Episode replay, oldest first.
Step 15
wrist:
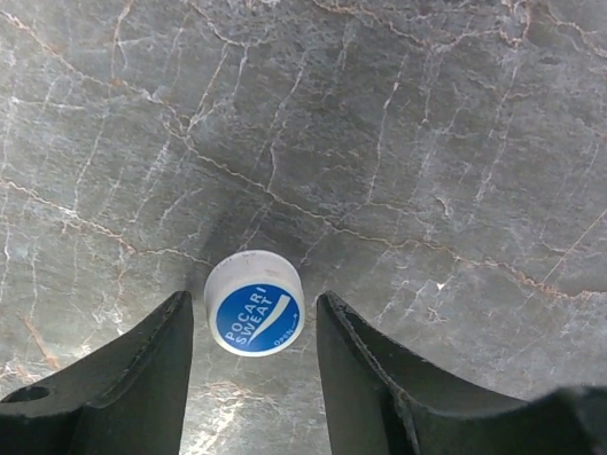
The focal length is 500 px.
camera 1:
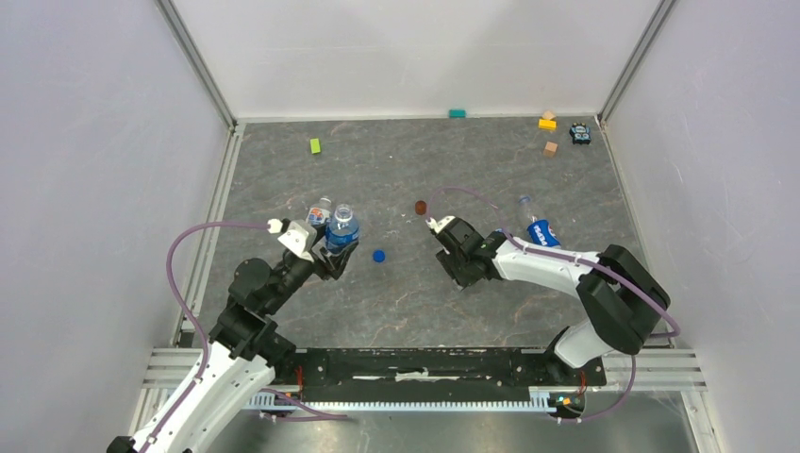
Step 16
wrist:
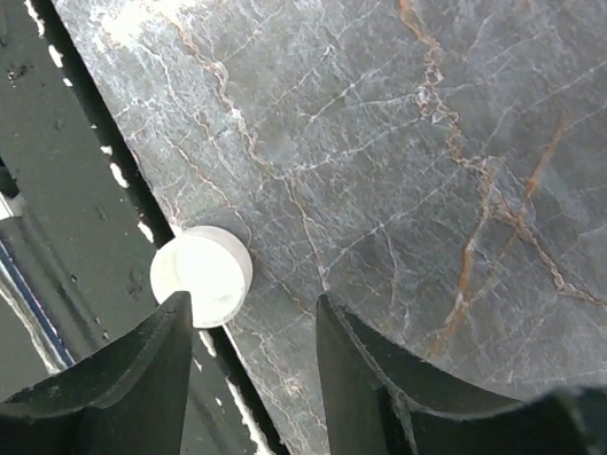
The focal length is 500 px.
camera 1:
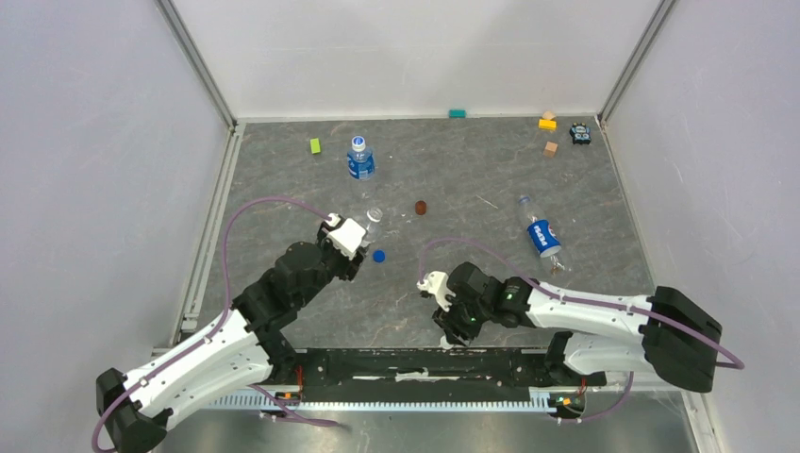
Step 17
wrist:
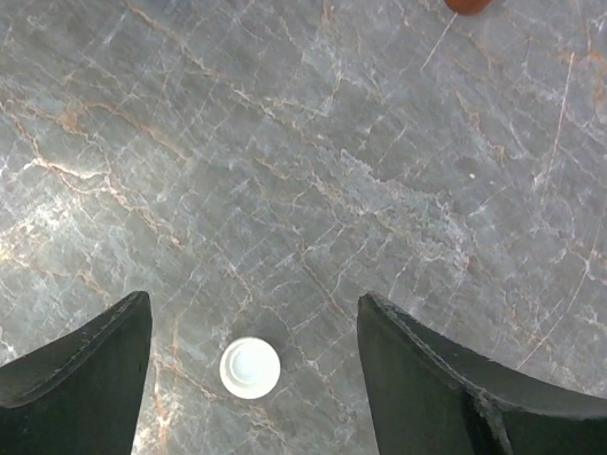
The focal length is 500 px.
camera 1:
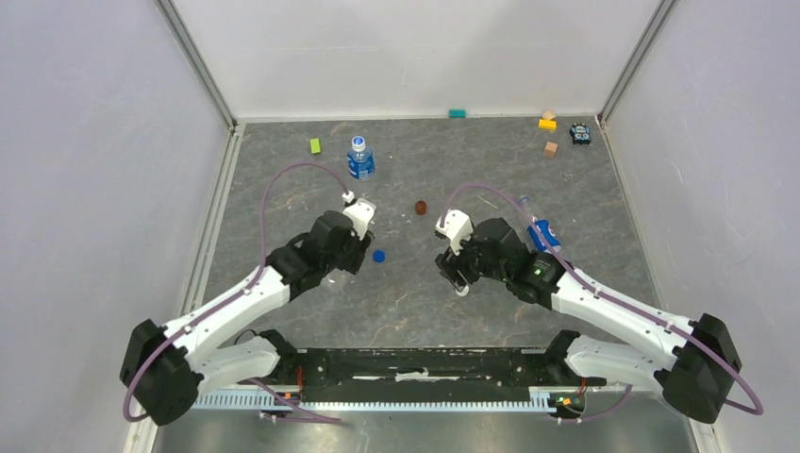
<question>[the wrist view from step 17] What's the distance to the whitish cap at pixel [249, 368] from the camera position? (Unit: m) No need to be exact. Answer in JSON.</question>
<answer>{"value_m": 0.26}</answer>
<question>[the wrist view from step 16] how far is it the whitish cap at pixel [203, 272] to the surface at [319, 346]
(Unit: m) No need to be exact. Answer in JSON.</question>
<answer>{"value_m": 0.04}</answer>
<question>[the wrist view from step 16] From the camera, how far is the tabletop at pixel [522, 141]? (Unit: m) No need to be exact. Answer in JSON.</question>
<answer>{"value_m": 0.14}</answer>
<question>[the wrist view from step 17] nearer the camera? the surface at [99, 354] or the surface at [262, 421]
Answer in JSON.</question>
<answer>{"value": "surface at [99, 354]"}</answer>
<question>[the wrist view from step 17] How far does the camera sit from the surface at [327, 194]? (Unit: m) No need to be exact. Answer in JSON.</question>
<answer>{"value_m": 0.28}</answer>
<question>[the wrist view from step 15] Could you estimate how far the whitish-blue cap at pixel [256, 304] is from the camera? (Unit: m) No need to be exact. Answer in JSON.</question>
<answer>{"value_m": 0.14}</answer>
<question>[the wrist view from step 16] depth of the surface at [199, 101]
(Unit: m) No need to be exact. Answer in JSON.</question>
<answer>{"value_m": 0.15}</answer>
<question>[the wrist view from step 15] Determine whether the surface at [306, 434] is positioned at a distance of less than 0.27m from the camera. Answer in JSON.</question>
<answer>{"value": true}</answer>
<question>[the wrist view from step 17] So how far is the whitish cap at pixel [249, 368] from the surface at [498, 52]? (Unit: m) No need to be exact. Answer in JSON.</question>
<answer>{"value_m": 0.23}</answer>
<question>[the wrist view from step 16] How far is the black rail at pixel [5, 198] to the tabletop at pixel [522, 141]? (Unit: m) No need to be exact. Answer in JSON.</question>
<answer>{"value_m": 0.17}</answer>
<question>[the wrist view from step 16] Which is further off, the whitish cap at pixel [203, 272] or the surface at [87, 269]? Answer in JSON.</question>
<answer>{"value": "surface at [87, 269]"}</answer>
